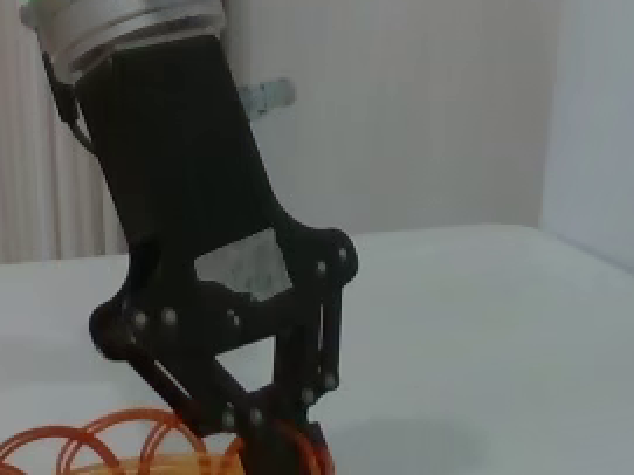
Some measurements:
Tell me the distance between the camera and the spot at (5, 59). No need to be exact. That's 2.0 m.
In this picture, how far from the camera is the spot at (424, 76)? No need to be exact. I'd estimate 1.5 m.
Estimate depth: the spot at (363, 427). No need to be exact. The depth is 0.6 m.
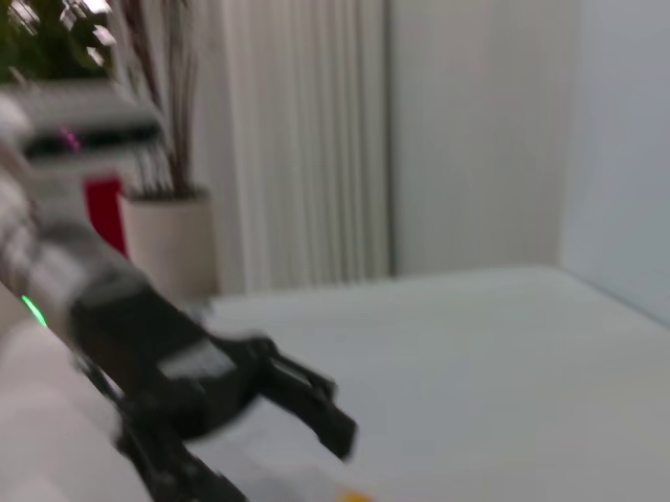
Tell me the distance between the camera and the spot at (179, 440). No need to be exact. That's 0.3 m.
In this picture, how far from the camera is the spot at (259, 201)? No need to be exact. I'd estimate 1.9 m.
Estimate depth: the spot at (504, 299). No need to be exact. The depth is 0.7 m.
